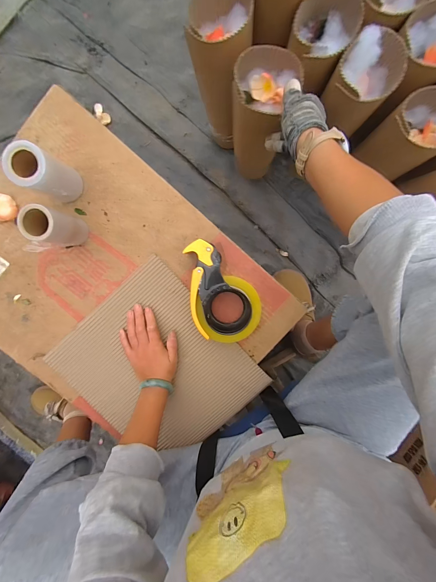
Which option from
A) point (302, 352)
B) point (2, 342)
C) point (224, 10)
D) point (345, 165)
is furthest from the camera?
point (302, 352)

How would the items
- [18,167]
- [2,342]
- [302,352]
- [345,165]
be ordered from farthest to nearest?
[302,352] → [2,342] → [18,167] → [345,165]

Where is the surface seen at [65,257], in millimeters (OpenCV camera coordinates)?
(-277, -61, 456)

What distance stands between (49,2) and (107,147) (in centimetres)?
51.9

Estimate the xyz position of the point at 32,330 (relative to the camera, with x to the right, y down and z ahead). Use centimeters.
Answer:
(-34.9, 7.4, 47.2)

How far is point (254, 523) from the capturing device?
0.188 meters

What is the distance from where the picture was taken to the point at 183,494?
1.288 ft

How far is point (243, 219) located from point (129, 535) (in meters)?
0.629

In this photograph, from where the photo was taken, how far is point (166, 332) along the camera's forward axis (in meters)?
0.466

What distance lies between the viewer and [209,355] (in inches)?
18.63

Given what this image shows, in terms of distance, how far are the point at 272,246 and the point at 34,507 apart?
2.188ft

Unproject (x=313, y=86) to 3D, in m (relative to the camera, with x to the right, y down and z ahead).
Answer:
(0.149, -0.316, 0.389)

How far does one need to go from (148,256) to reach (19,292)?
248mm

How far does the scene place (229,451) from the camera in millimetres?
439

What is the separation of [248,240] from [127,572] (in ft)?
2.088

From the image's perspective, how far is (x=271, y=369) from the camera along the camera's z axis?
2.258 ft

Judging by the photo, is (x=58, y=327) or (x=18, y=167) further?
(x=58, y=327)

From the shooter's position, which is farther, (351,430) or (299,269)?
(299,269)

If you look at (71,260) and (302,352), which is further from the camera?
(302,352)

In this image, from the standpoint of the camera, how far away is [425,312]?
0.186 metres

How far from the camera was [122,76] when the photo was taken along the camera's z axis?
63.0 cm

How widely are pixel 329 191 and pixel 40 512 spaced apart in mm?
546

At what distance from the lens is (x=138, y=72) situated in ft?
2.064
